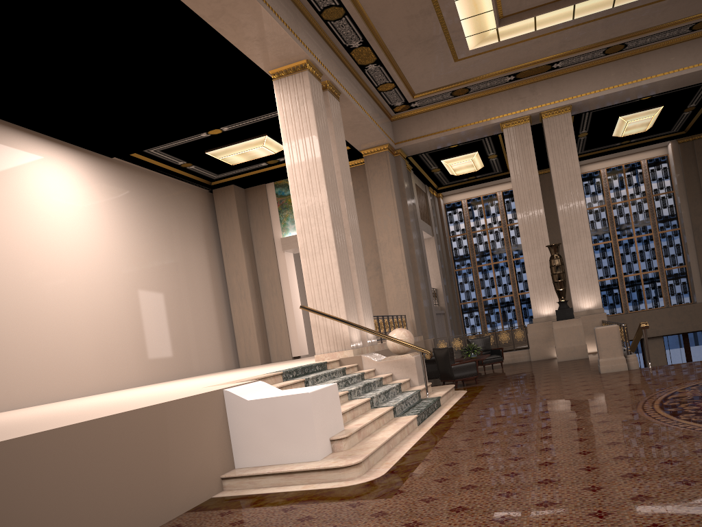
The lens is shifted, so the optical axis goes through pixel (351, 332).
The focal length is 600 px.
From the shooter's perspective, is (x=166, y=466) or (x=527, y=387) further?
(x=527, y=387)

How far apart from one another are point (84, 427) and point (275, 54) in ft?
27.2

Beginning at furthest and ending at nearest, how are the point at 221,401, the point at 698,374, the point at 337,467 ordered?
the point at 698,374 → the point at 221,401 → the point at 337,467

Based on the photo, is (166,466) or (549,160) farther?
(549,160)

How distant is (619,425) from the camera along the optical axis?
19.6ft

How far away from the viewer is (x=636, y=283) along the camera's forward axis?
2188 cm

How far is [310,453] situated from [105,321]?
890cm

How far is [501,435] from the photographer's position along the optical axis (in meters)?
6.43

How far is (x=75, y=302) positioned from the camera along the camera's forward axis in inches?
486

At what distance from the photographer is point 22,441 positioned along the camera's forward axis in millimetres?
3778

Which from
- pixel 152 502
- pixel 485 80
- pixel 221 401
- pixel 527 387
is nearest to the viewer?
pixel 152 502

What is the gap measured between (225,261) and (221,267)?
1.12 ft

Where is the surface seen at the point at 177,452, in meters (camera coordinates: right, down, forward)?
(-1.51, 1.04, 5.24)

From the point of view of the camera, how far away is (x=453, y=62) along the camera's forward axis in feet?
46.3

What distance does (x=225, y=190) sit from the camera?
1789 centimetres

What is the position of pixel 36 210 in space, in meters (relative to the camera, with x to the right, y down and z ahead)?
(-6.13, -2.39, 11.77)

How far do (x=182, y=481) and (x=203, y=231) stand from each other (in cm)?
1331

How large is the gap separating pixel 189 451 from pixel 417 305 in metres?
12.1

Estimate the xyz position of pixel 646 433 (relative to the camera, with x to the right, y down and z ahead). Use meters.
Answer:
(2.67, 0.91, 5.46)

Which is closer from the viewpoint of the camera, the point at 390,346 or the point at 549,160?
the point at 390,346

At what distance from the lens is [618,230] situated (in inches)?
866

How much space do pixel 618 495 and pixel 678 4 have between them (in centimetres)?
1336

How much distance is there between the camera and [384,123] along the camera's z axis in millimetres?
15892
